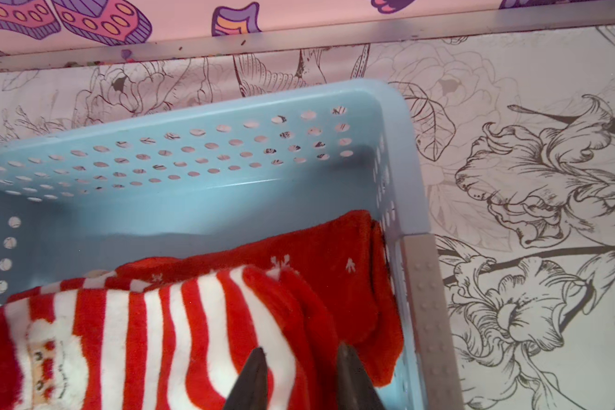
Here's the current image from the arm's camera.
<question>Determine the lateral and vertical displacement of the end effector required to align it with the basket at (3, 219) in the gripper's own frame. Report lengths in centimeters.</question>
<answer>In the gripper's frame, pointing the fingers straight at the basket at (3, 219) calls for a shift of 21.4 cm left and 3.1 cm down.</answer>
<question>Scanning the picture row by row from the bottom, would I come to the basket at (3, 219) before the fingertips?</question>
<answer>No.</answer>
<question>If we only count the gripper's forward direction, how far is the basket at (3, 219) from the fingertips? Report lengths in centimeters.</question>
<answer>About 12.7 cm, forward only.</answer>
